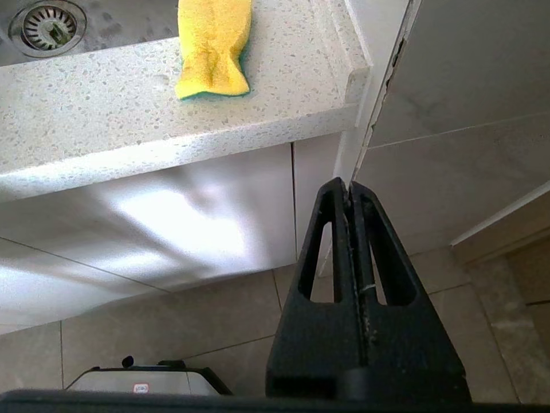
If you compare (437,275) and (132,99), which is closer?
(132,99)

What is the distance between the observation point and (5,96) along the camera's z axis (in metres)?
0.33

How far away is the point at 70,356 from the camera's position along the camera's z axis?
1157 millimetres

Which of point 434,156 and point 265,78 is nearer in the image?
point 265,78

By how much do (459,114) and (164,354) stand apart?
108.6cm

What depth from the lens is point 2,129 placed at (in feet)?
1.05

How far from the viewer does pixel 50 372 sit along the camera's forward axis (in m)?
1.15

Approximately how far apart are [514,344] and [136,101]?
4.155 ft

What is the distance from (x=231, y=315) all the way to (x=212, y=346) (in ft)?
0.35

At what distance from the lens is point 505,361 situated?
106.7 cm

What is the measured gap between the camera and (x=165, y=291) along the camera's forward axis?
1.15 meters

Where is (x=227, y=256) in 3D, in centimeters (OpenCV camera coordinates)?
(-10.7, 11.6, 86.8)

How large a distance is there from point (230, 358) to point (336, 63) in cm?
101.3

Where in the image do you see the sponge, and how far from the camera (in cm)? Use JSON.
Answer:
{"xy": [213, 46], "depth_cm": 30.7}

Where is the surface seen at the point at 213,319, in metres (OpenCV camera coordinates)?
(-0.186, 0.348, 1.153)

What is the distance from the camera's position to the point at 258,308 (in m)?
1.16

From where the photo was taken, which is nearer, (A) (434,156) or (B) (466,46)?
(B) (466,46)

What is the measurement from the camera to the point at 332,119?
31.9cm
